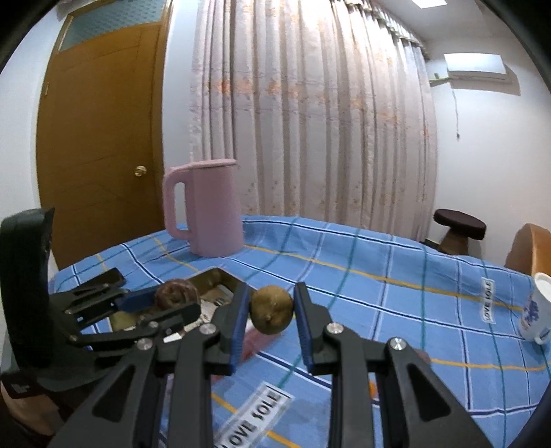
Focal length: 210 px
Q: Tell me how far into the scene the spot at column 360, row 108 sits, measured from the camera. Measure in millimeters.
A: 1164
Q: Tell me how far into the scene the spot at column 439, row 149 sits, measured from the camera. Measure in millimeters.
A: 1668
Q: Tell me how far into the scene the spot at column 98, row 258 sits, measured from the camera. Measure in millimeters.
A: 383
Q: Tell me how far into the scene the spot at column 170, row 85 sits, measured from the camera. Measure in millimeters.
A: 817
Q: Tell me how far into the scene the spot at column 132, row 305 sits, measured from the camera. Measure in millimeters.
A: 151
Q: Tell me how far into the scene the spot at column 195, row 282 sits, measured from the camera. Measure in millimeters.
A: 315
